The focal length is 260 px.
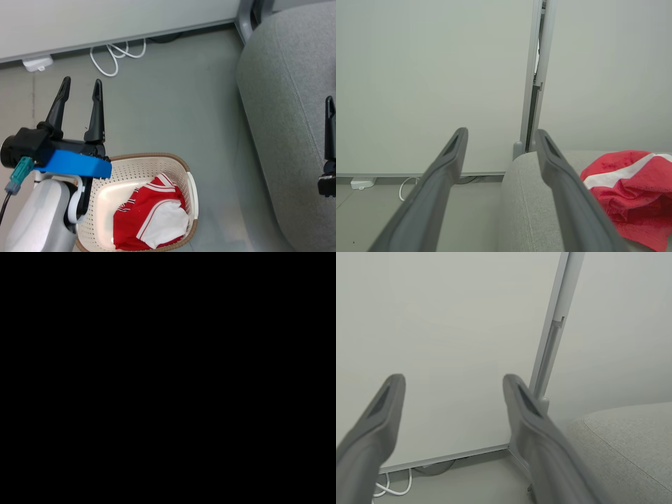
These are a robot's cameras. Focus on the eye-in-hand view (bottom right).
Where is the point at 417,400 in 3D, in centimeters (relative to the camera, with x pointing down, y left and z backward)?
(5.8, 21.9, -64.6)

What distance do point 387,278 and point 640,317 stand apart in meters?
0.836

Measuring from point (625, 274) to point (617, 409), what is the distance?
0.435m

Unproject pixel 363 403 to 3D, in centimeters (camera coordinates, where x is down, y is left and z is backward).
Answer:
(6.1, 32.6, -56.9)

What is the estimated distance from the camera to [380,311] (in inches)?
20.09

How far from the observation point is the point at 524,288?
26.41 inches

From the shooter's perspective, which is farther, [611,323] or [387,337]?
[611,323]

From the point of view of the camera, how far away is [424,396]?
2.148 feet

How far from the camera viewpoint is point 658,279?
3.002ft

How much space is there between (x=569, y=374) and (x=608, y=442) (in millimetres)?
393

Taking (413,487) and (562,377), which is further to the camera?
(562,377)

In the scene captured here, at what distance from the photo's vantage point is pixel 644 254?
833 mm

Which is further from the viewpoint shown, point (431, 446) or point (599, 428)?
point (431, 446)

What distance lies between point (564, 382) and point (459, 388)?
38.0cm

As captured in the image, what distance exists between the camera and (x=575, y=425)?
61.4 centimetres

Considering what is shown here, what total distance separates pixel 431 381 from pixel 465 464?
1.206 ft

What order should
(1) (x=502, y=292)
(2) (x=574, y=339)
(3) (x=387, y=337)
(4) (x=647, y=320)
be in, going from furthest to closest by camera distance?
(4) (x=647, y=320), (2) (x=574, y=339), (1) (x=502, y=292), (3) (x=387, y=337)

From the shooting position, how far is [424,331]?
0.582 meters

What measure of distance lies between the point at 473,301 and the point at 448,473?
53.8 centimetres

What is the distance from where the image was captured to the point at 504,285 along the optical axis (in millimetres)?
638

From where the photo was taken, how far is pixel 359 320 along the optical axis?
495mm

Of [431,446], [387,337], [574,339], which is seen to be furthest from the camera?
[574,339]

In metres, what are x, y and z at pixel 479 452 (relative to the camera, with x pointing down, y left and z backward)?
(0.240, 0.079, -0.844)
